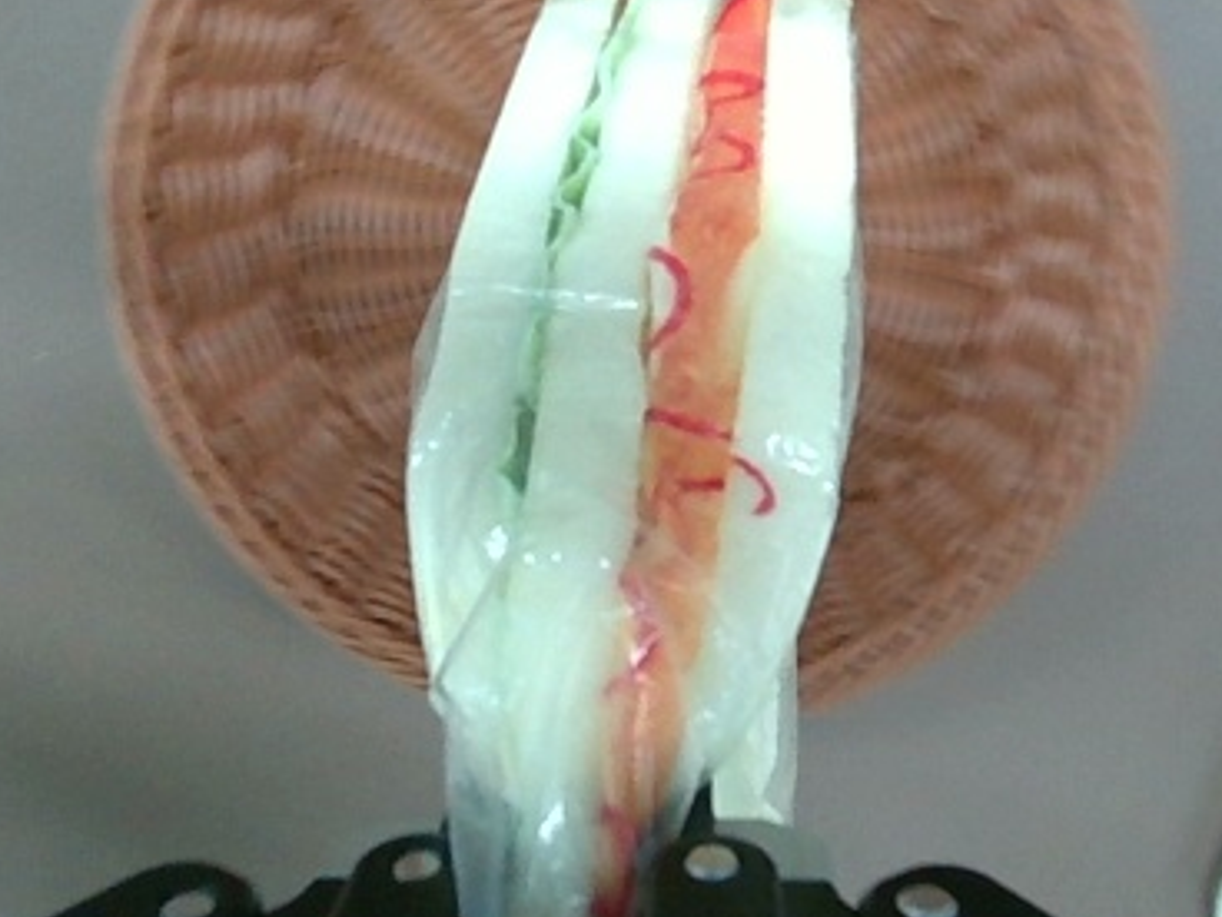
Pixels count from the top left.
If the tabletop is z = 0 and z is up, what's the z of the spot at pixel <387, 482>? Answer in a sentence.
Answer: Its height is 1.6 cm.
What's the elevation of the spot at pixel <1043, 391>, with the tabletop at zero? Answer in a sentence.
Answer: Its height is 4.2 cm.
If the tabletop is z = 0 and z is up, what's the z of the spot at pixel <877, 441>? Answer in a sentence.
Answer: Its height is 1.6 cm.
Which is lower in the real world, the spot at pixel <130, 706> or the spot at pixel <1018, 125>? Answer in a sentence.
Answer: It's the spot at pixel <130, 706>.
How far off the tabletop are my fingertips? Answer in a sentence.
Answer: The drop is 25.7 cm.
